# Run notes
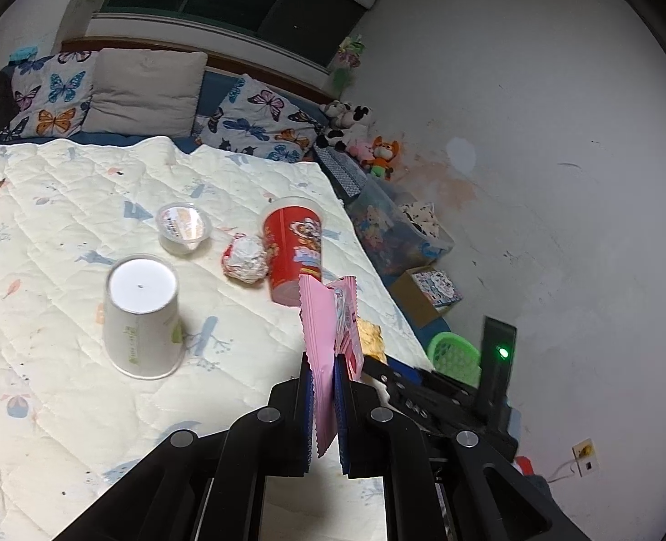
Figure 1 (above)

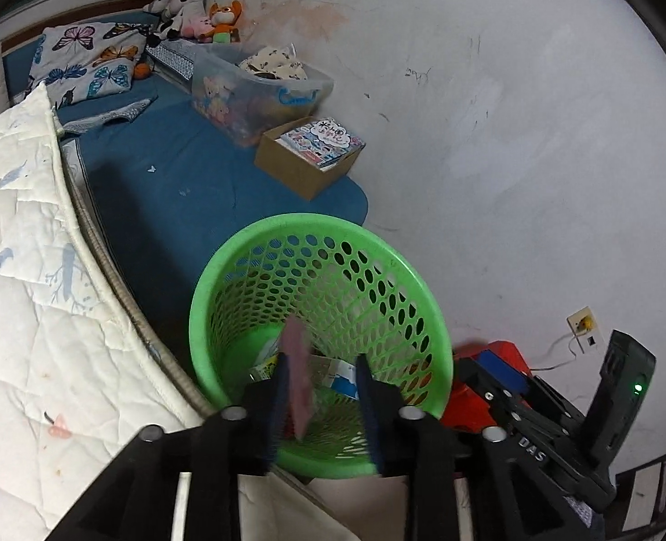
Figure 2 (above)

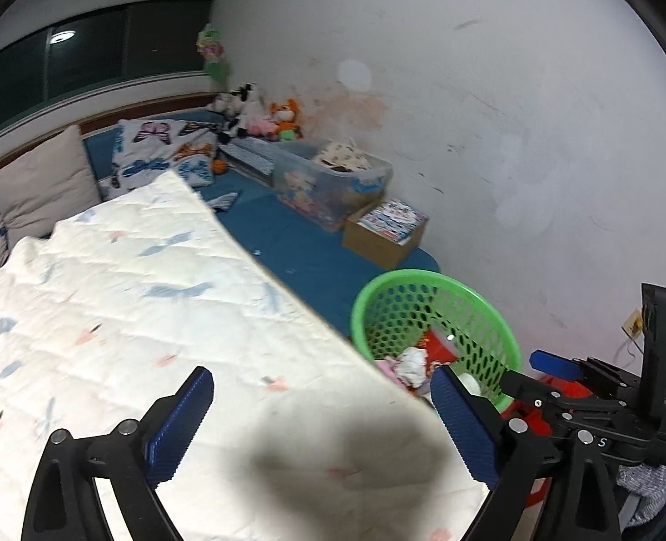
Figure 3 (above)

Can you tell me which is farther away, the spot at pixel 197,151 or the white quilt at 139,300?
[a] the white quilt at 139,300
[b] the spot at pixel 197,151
b
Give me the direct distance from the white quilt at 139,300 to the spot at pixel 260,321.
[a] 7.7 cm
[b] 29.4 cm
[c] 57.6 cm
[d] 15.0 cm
d
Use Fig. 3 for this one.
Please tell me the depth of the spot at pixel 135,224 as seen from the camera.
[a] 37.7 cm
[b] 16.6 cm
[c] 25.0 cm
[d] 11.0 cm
a
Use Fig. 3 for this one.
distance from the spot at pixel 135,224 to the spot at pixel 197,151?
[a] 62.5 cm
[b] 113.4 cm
b
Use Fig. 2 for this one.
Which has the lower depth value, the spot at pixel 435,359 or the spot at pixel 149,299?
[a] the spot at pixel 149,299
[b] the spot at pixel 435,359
b
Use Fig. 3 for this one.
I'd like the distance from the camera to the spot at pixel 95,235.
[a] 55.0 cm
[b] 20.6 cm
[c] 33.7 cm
c
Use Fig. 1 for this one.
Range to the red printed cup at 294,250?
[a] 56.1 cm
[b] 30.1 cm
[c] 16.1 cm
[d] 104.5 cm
b
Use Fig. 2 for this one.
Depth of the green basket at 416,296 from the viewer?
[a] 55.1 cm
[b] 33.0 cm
b
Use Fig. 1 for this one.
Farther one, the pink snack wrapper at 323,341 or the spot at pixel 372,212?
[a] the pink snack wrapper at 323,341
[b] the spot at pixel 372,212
b
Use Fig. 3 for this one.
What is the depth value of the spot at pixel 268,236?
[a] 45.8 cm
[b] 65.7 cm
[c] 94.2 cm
c
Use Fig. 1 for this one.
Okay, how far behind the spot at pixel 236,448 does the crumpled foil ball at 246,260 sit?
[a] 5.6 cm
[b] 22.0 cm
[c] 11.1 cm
b
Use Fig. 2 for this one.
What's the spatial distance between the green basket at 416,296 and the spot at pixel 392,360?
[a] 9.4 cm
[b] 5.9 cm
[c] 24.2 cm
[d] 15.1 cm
a
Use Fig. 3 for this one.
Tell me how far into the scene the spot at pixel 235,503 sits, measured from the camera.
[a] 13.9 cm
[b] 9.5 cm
a
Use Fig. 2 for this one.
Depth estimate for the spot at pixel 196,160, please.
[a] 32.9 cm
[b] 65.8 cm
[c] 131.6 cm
b
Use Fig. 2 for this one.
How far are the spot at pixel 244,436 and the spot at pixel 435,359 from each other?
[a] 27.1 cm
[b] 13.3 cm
a
